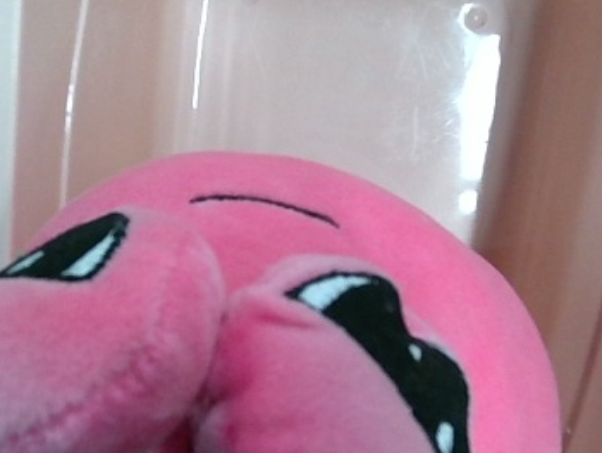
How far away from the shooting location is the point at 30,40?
251mm

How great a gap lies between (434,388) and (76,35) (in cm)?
23.9

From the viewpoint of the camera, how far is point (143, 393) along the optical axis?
0.281ft

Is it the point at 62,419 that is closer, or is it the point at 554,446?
the point at 62,419

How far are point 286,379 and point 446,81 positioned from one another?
0.931 feet

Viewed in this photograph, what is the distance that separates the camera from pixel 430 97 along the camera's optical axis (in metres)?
0.35

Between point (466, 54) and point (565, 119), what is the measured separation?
64mm

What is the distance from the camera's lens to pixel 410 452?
90 millimetres

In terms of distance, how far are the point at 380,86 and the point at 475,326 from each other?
0.22 m

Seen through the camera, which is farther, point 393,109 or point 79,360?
point 393,109

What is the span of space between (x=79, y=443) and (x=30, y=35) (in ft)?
0.69

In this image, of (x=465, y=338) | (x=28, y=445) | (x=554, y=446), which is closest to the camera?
(x=28, y=445)

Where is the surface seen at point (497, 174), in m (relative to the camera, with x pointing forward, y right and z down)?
(0.349, 0.101, -0.026)

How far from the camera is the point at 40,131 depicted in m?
0.26

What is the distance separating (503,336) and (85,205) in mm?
99

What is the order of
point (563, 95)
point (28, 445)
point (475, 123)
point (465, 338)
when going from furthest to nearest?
point (475, 123), point (563, 95), point (465, 338), point (28, 445)

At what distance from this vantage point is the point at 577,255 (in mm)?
279

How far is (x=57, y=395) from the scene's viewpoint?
0.264ft

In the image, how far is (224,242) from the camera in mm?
121

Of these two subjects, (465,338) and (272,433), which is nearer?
(272,433)

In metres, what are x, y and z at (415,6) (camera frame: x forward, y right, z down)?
(0.347, 0.057, -0.111)

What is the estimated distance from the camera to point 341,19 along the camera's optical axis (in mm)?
349

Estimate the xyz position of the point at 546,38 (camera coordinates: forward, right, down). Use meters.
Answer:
(0.338, 0.120, -0.092)
